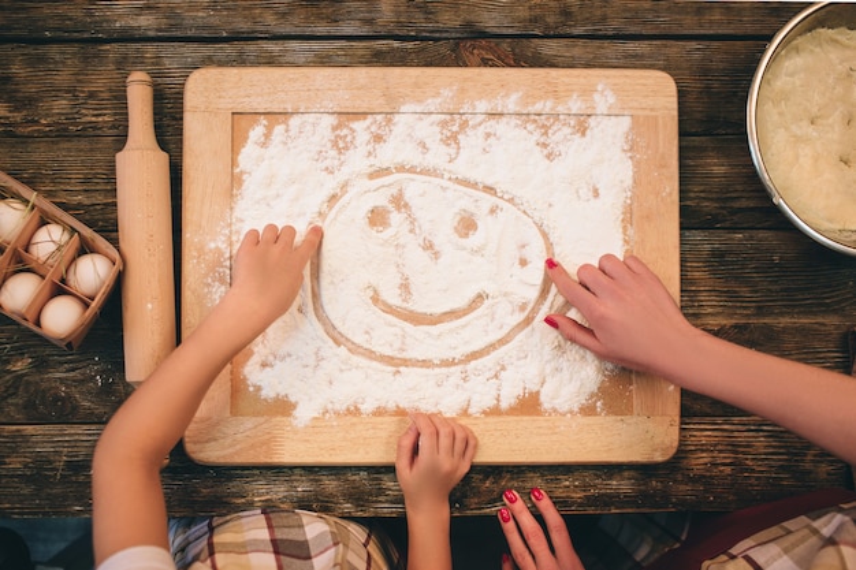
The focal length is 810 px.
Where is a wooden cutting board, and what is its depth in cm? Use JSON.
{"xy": [456, 96], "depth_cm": 85.7}
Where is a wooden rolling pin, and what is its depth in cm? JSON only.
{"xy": [144, 238], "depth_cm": 81.9}
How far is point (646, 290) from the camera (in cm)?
82.8
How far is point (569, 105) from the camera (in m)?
0.859
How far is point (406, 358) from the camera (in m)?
0.843
